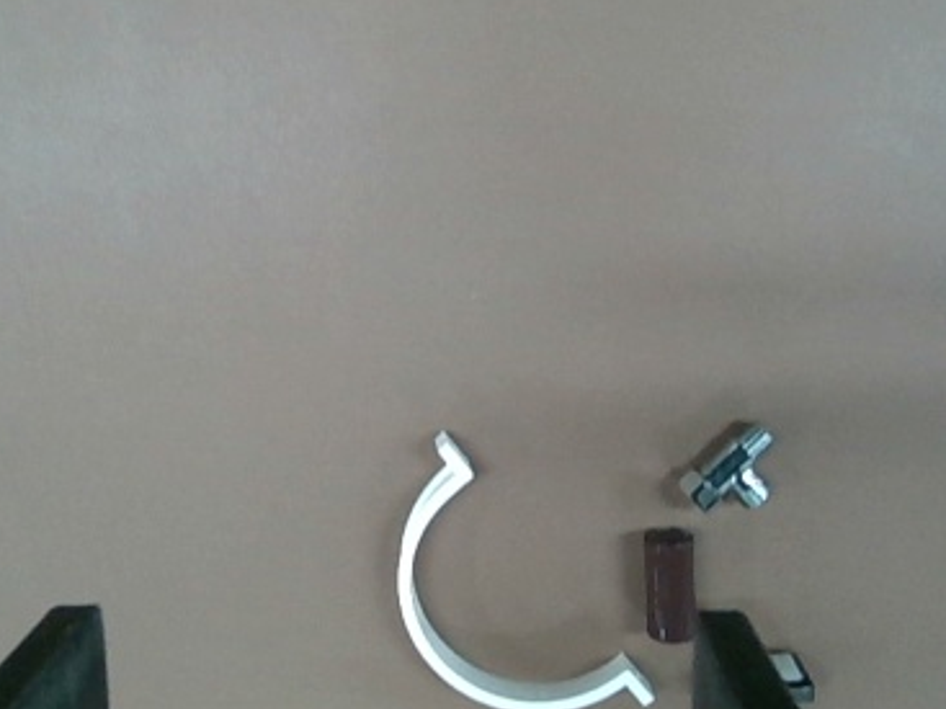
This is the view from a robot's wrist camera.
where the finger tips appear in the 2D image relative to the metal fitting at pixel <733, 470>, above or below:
Below
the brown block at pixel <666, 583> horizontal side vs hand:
Right
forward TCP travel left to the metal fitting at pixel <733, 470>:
40.4 cm
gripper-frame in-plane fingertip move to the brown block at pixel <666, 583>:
Right: 12.8 cm, then down: 14.3 cm
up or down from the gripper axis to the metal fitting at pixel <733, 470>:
Down
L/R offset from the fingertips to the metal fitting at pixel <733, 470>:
Right: 16.6 cm
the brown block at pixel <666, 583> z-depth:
57.6 cm
